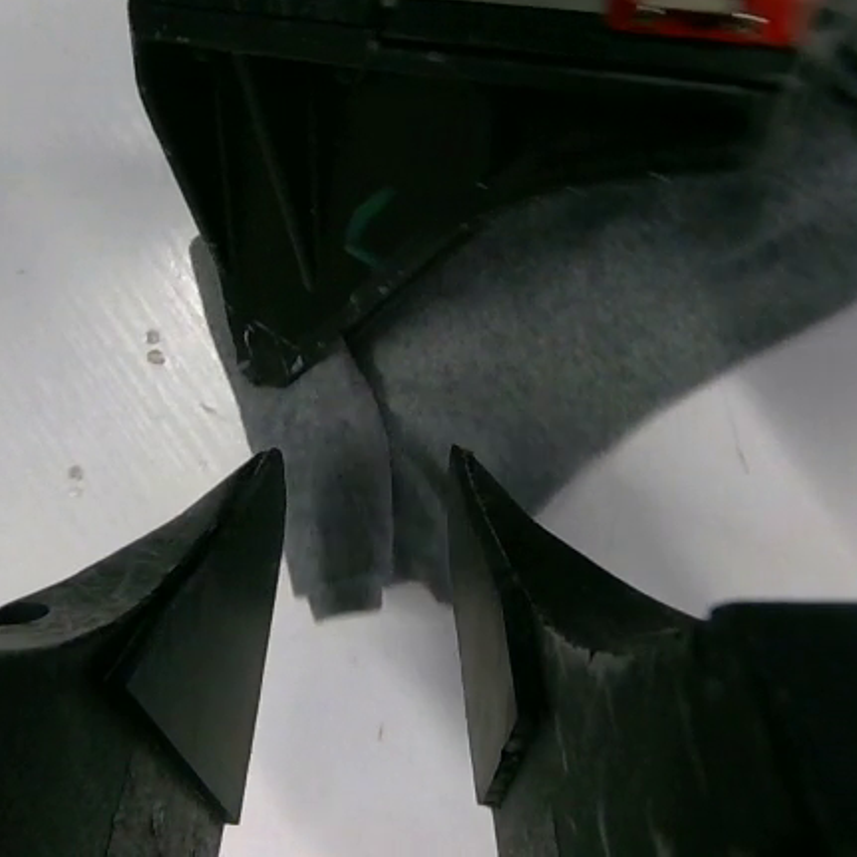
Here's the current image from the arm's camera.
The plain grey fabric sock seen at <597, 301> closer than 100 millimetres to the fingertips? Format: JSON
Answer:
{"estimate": true}
